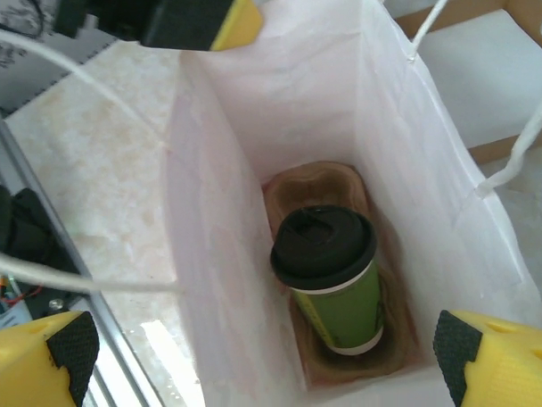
A gripper heading camera-left to come level with the brown pulp carrier near 323,179 halts here. Which error is this, stopped short or overshot?
A. overshot B. stopped short
-> A
Suppose the takeout coffee near 329,278 was the goal and the gripper had been traveling to the left as the camera sees it. Has it stopped short or overshot?
A. overshot B. stopped short
-> A
Would a sideways shift to the camera's right take the gripper away from or toward the brown pulp carrier near 323,179?
A. toward B. away from
-> A
With y measured upward from the image's bottom edge, is the y of the brown pulp carrier near 323,179 greater than the y of the takeout coffee near 329,278?
A. yes B. no
-> A
